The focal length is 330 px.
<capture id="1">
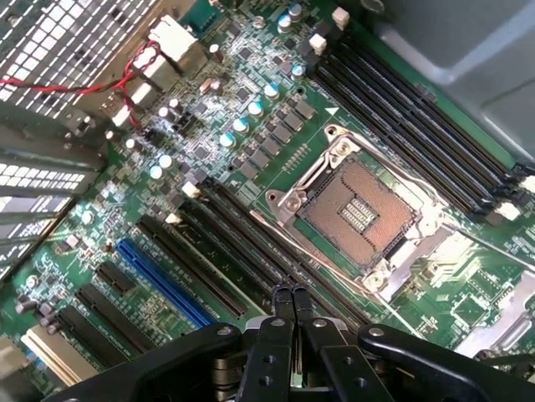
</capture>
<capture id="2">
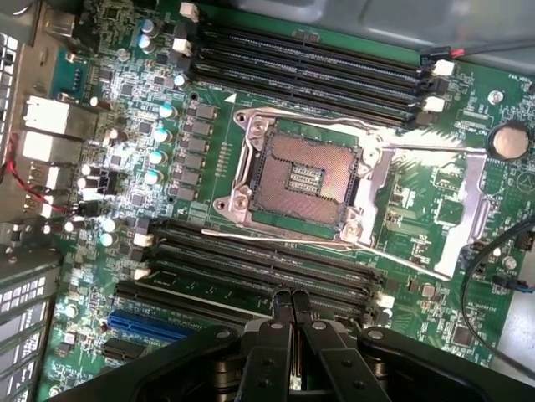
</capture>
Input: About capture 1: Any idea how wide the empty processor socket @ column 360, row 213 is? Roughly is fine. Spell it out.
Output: Six centimetres.
